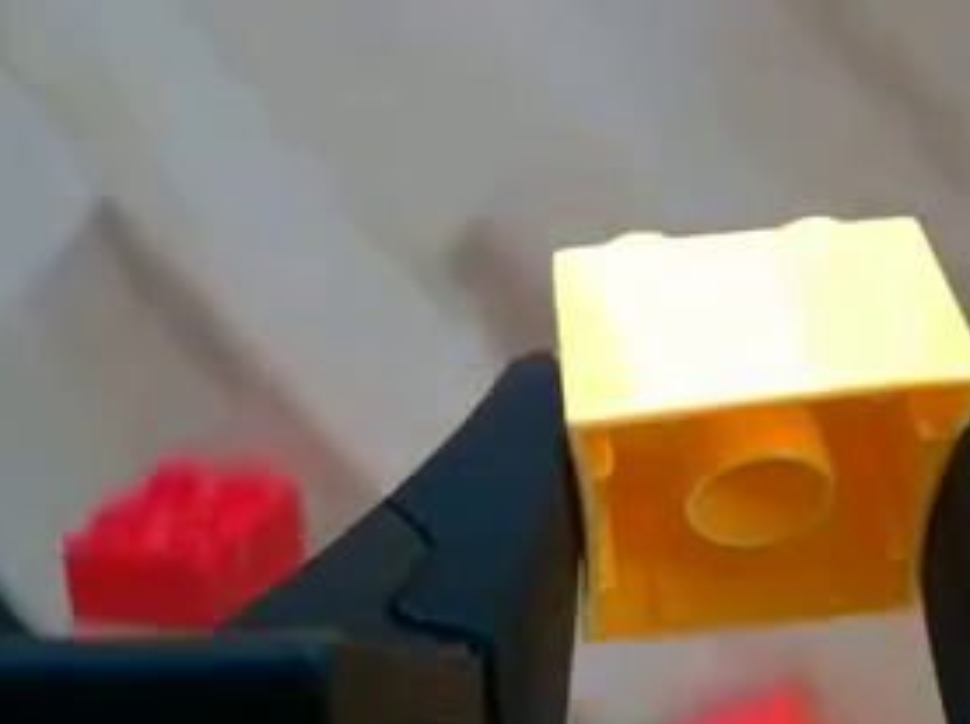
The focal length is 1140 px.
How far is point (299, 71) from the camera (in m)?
0.21
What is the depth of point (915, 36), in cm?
18.6
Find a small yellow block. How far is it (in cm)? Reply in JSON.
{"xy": [772, 368], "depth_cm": 8.8}
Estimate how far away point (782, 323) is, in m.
0.09
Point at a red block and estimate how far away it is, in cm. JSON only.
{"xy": [190, 543], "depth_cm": 20.9}
